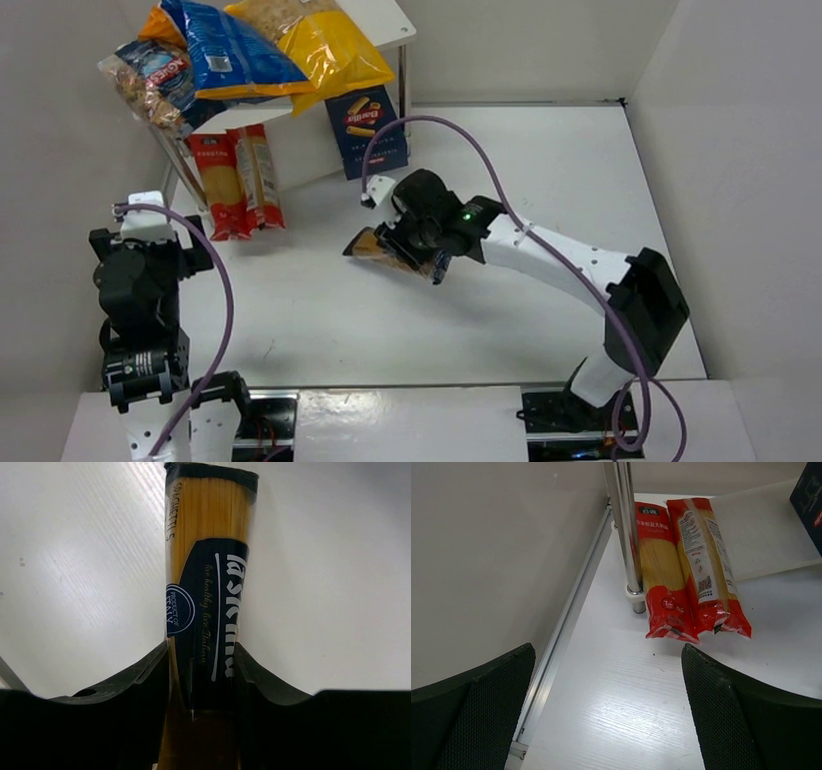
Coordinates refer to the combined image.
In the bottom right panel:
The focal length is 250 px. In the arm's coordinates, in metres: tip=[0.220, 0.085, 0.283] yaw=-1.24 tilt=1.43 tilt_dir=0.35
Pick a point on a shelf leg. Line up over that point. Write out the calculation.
Shelf leg: pixel (626, 533)
Where the gripper would land: (638, 721)
Error right in the image ≈ 0.006 m (measured parallel to the ground, though from here the point appears left of the landing spot)
Error up in the image ≈ 0.186 m
Image right, in the arm's axes = (cos(yaw), sin(yaw)) = (cos(-1.24), sin(-1.24)) = (0.325, -0.946)
Image up, in the arm's axes = (-sin(yaw), cos(yaw)) = (0.946, 0.325)
Move = error right × image right + error up × image up = 0.006 × (0.325, -0.946) + 0.186 × (0.946, 0.325) = (0.178, 0.055) m
Goal = tip + move = (0.220, 0.085) + (0.178, 0.055) = (0.398, 0.140) m
Length of the move = √(0.178² + 0.055²) = 0.186 m
Lined up already (within 0.02 m)? 0.186 ≥ 0.02, so no
